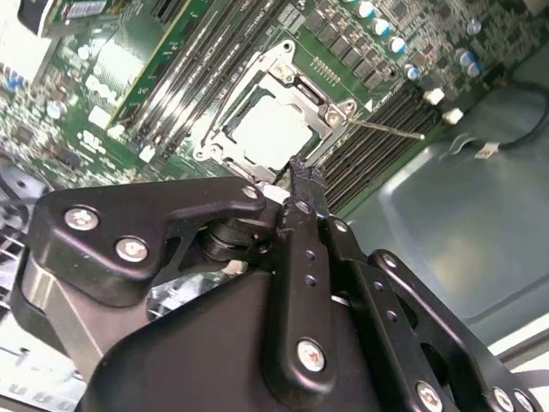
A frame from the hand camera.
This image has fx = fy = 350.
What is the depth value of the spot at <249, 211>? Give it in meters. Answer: 0.111
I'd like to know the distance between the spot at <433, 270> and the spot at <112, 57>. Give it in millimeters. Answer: 227
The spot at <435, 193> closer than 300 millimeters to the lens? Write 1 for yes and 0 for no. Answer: 1
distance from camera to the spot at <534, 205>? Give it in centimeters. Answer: 16.7
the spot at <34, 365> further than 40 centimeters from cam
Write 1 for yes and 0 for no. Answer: 0
